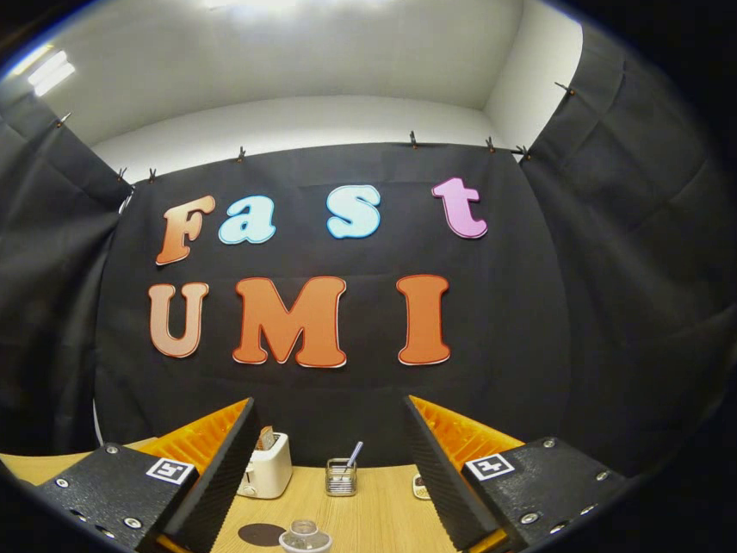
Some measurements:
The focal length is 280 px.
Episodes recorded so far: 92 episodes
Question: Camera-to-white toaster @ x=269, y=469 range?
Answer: 42cm

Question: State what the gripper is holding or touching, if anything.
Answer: The gripper is open and isn't holding anything.

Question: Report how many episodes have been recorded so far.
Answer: 92 episodes

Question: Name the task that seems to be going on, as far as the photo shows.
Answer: Unclear; the open gripper faces a tabletop

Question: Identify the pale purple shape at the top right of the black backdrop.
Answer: It is a cutout of the lowercase letter t.

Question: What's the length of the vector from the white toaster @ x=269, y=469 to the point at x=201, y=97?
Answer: 292cm

